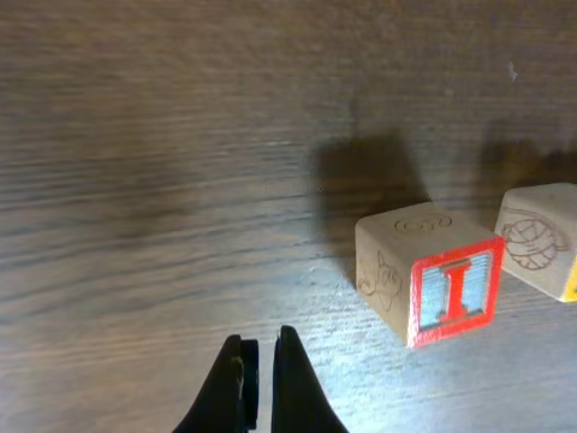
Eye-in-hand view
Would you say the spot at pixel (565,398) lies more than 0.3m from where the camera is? no
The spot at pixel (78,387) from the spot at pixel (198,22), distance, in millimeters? I get 115mm.
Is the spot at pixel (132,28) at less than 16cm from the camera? yes
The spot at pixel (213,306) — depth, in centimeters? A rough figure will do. Approximately 13cm.
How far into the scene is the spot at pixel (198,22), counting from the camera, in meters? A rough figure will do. It's roughly 0.09m from the lens.
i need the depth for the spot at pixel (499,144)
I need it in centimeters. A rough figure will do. Its depth is about 14cm.
